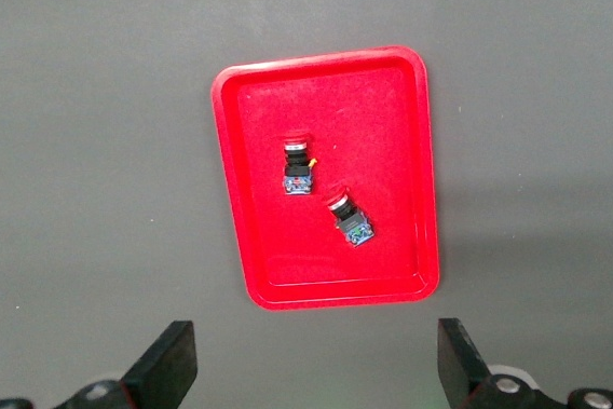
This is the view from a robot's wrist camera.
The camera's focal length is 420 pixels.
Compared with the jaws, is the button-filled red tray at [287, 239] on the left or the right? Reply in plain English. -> Compared with the jaws, the button-filled red tray at [287, 239] is off to the left.
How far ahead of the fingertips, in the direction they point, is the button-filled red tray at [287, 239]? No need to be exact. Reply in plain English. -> In the gripper's forward direction, the gap from the tips to the button-filled red tray at [287, 239] measures 42 cm.
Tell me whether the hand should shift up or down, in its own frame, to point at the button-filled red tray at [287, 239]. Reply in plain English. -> To aim directly at the button-filled red tray at [287, 239], the end effector must shift, in its own frame, down.
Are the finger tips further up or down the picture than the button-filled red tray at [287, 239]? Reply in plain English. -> In the picture, the finger tips appear further down.
